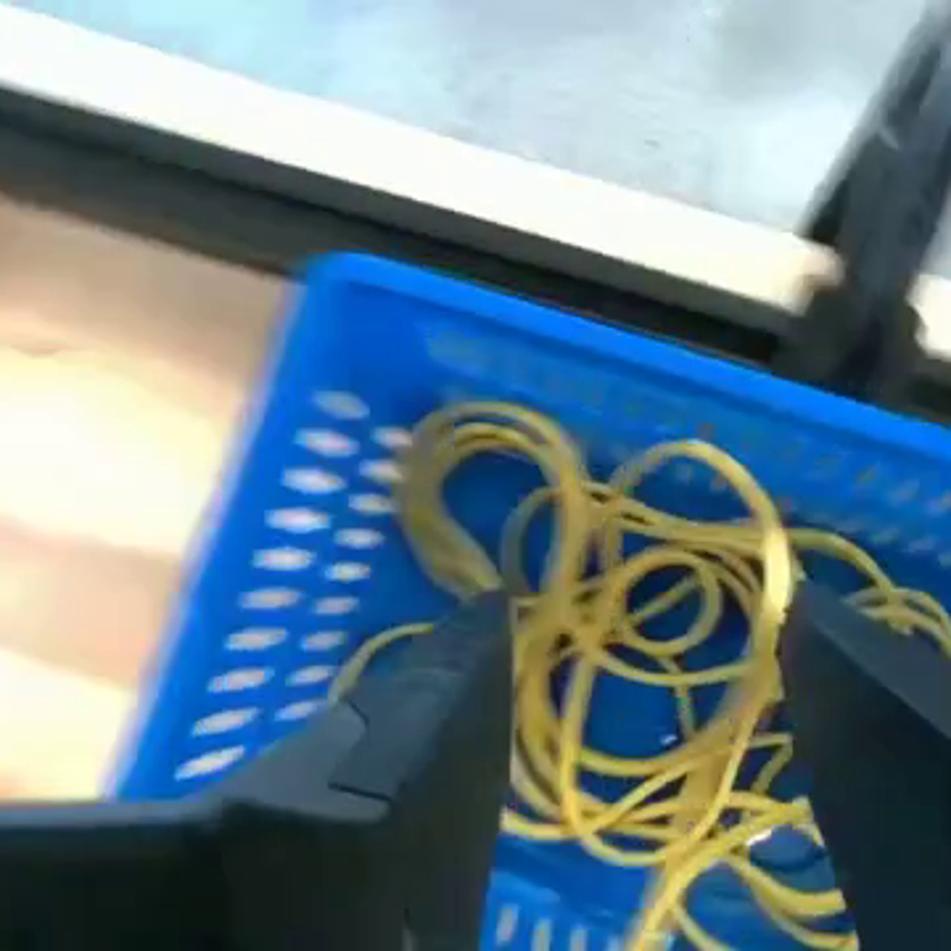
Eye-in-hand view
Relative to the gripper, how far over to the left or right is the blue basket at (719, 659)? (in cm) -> right: 1.8cm
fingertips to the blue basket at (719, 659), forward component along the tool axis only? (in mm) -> 53mm
